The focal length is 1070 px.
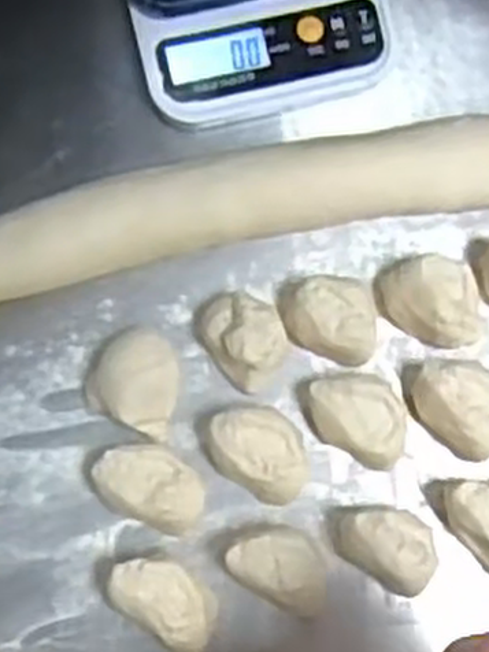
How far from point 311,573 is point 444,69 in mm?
286

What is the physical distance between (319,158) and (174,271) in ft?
0.312

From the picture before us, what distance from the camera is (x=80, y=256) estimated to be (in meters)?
0.534

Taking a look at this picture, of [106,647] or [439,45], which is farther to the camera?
[439,45]

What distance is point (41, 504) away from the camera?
54.3 cm

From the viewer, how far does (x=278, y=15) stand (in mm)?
578

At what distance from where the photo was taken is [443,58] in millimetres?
602

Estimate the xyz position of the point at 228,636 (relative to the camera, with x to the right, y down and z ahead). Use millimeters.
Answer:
(-8, 158, 535)

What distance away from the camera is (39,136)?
581 mm

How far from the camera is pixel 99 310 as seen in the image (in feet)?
1.857

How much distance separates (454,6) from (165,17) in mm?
163

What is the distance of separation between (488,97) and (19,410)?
0.305 metres

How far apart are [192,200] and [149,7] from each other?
107 millimetres

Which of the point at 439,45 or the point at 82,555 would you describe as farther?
the point at 439,45

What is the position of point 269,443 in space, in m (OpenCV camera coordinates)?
(0.012, 0.058, 0.528)

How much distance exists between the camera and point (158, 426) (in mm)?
537

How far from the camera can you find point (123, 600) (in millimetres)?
503

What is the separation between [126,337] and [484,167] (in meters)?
0.202

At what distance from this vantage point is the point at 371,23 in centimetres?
58.5

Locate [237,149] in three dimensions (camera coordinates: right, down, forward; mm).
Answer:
(-4, -92, 574)
